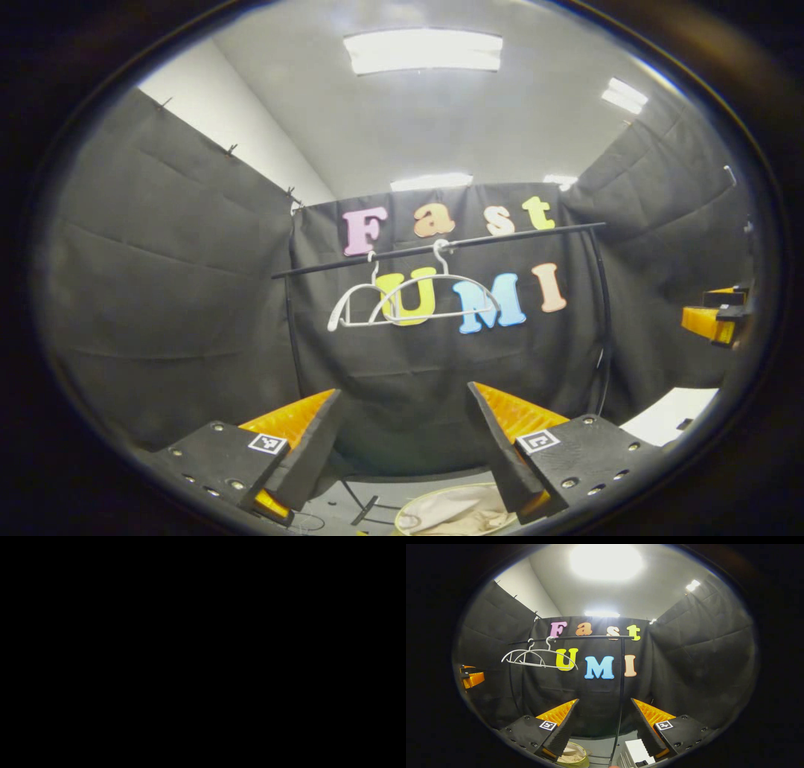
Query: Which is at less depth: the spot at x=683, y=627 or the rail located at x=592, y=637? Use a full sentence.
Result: Depth-wise, of the spot at x=683, y=627 and the rail located at x=592, y=637, the nearer is the rail located at x=592, y=637.
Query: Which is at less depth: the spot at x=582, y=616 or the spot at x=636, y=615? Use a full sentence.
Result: Depth-wise, of the spot at x=582, y=616 and the spot at x=636, y=615, the nearer is the spot at x=582, y=616.
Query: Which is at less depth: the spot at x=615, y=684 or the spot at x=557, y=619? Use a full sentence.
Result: Depth-wise, of the spot at x=615, y=684 and the spot at x=557, y=619, the nearer is the spot at x=615, y=684.
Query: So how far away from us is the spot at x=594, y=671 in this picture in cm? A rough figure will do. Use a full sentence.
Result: Seen from the camera, the spot at x=594, y=671 lies at a depth of 108 cm.
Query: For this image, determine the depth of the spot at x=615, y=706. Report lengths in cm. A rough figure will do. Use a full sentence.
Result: In camera coordinates, the spot at x=615, y=706 has a depth of 99 cm.
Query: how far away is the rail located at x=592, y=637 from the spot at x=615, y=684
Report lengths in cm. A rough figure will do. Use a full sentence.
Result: A straight line from the spot at x=615, y=684 to the rail located at x=592, y=637 would be 75 cm long.
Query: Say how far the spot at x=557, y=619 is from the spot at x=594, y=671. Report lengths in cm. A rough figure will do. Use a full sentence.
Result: Measured in 3D, the distance from the spot at x=557, y=619 to the spot at x=594, y=671 is 103 cm.
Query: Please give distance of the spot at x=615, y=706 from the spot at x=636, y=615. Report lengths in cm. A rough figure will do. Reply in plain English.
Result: Straight-line distance, the spot at x=615, y=706 to the spot at x=636, y=615: 275 cm.
